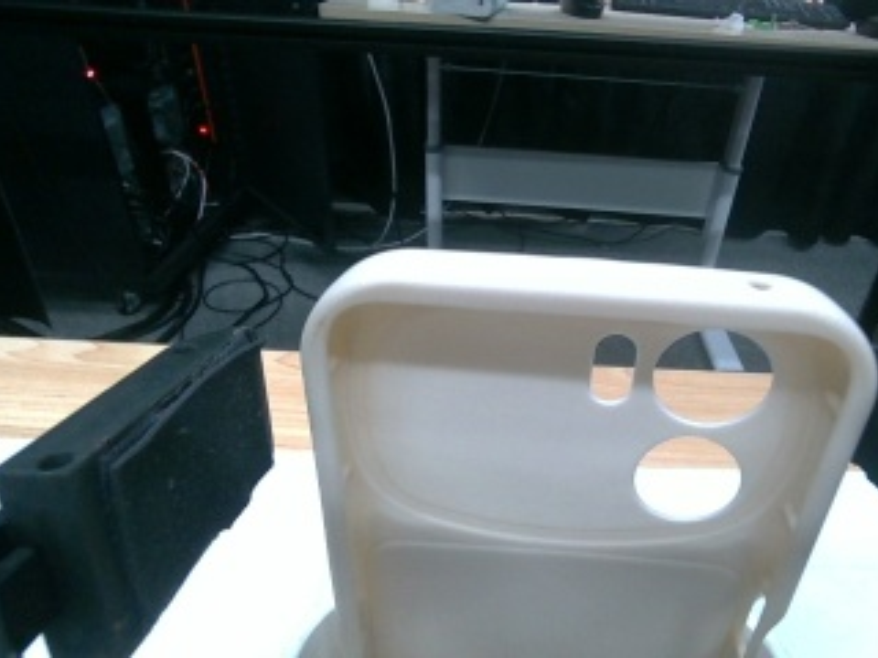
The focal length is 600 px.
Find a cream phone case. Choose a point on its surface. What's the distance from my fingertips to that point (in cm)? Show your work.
Where the fingertips would meet: pixel (555, 363), depth ≈ 11.2 cm
Cream phone case: pixel (588, 467), depth ≈ 10.2 cm
Forward = object depth − fingertip depth = 10.2 − 11.2 = -1.0 cm
Right of the fingertips ≈ 0.5 cm
Down from the fingertips ≈ 1.7 cm
Total distance = √(forward² + right² + down²) = √((-1.0)² + 0.5² + 1.7²) = 2.0 cm
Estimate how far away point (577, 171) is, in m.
1.606
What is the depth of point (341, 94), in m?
1.602
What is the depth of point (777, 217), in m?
2.077
